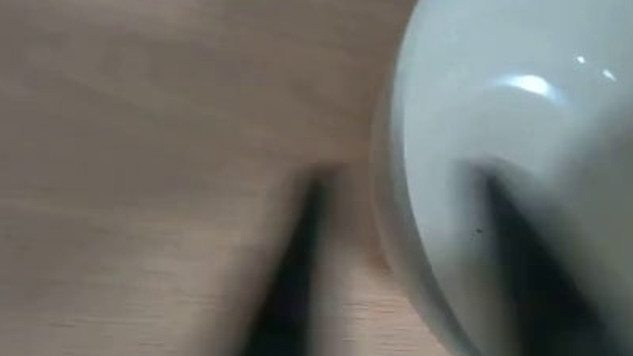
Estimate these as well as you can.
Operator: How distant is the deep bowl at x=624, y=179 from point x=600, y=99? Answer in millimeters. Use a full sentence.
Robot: Point x=600, y=99 and the deep bowl at x=624, y=179 sit about 28 millimeters from each other.
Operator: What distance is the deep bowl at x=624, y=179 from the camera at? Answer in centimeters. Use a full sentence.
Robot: Measured from the camera, the deep bowl at x=624, y=179 is 16.4 centimeters away.
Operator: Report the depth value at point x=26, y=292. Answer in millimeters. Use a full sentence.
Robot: The camera sees point x=26, y=292 at a depth of 136 millimeters.
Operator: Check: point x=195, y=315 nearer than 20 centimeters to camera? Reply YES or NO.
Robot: YES
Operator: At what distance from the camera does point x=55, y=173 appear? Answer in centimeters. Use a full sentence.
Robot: The distance between the lens and point x=55, y=173 is 14.5 centimeters.
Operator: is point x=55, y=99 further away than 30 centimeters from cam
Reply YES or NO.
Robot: NO
